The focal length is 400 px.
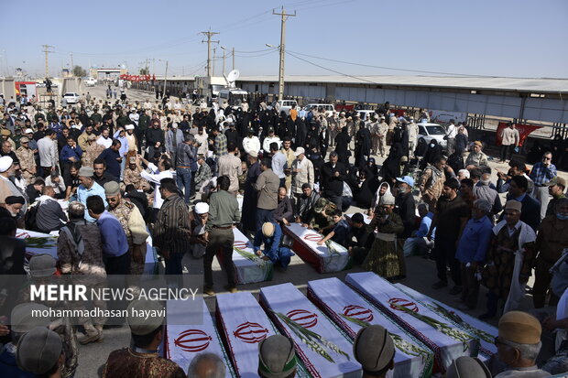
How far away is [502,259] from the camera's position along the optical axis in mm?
4863

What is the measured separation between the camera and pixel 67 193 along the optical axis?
8.35m

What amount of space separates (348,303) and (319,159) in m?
6.14

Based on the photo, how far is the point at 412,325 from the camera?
4.12m

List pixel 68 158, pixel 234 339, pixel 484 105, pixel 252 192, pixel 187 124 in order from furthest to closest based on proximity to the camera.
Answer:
pixel 484 105, pixel 187 124, pixel 68 158, pixel 252 192, pixel 234 339

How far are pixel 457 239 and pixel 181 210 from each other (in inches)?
150

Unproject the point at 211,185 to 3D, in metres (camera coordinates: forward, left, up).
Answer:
(7.98, 1.44, 0.07)

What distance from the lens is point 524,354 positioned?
245 cm

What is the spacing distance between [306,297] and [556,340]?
2.61m

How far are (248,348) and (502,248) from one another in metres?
3.24

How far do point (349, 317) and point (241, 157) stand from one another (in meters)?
8.34

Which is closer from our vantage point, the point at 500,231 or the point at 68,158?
the point at 500,231

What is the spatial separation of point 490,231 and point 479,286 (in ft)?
3.45

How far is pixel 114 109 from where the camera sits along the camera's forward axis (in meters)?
21.2

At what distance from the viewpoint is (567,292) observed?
149 inches

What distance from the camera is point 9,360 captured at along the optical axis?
7.87ft

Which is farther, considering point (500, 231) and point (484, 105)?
point (484, 105)

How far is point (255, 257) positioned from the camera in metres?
6.30

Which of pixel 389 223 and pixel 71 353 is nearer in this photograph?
pixel 71 353

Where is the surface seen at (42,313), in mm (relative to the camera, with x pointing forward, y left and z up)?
(2861, 1707, -881)

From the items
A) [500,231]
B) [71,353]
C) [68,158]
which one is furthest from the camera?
[68,158]

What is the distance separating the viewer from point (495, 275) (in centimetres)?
495

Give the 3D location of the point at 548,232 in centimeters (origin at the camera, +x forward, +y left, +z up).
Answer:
(478, -312, -52)
